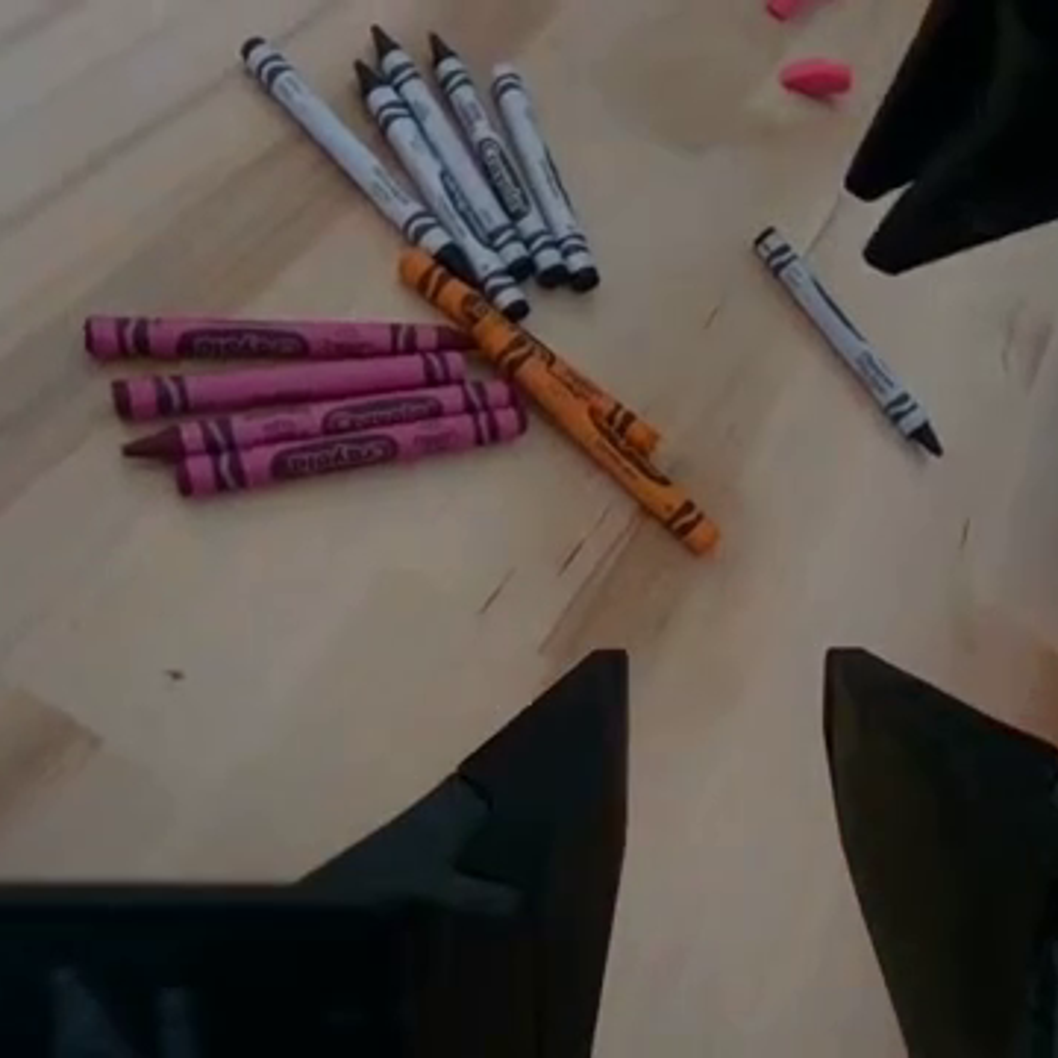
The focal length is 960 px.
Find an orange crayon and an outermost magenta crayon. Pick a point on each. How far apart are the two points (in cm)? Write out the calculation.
Orange crayon: at (521, 357), depth ≈ 24.4 cm
Outermost magenta crayon: at (124, 336), depth ≈ 21.3 cm
Difference across the image ≈ 8.5 cm
Depth difference = 24.4 − 21.3 = 3.1 cm
Straight-line distance = √(difference across the image² + depth difference²) = √(8.5² + 3.1²) = 9.0 cm
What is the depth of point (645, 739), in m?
0.228
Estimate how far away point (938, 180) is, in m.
0.228
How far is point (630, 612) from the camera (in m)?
0.240
